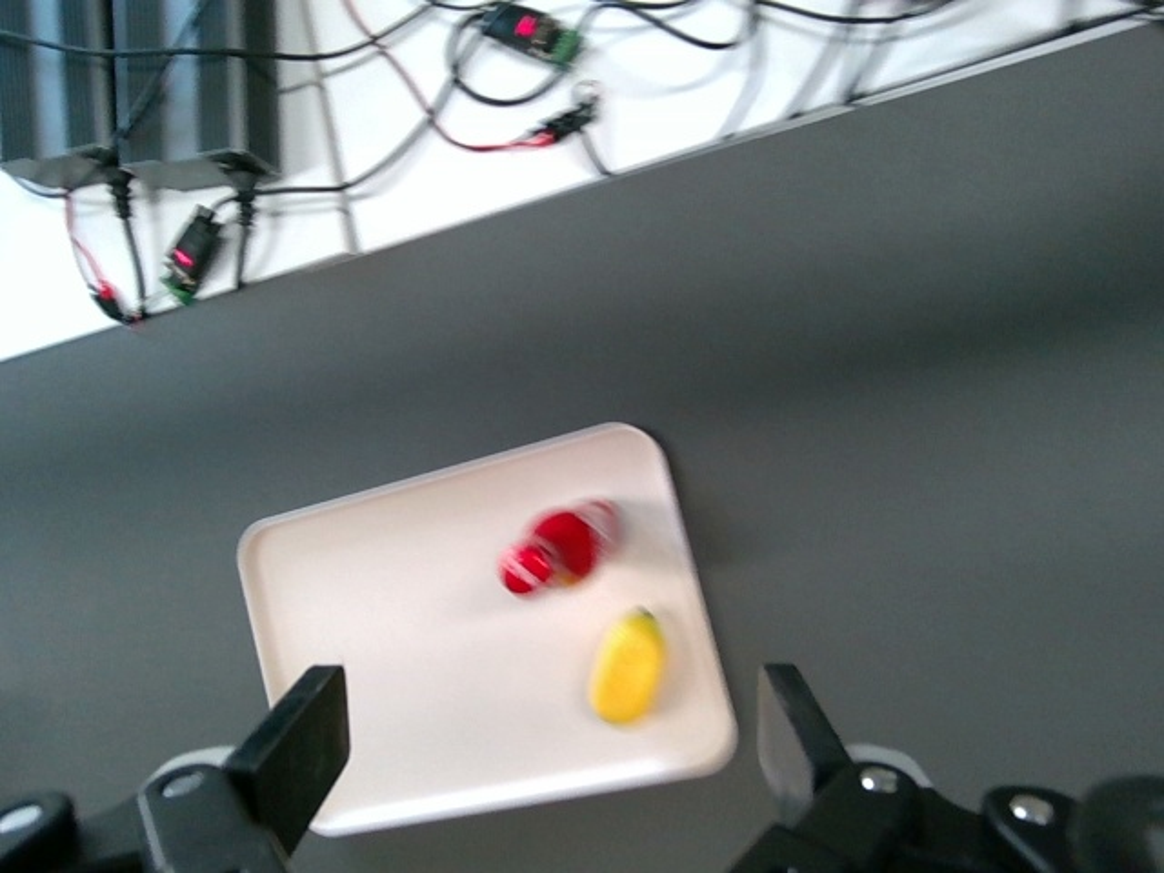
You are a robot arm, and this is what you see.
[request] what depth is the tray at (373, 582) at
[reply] The depth is 577 millimeters.
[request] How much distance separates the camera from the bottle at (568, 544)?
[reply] 486 millimeters from the camera.
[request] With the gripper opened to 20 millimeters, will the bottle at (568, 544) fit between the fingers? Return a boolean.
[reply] false
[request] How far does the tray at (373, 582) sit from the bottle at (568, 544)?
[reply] roughly 193 millimeters
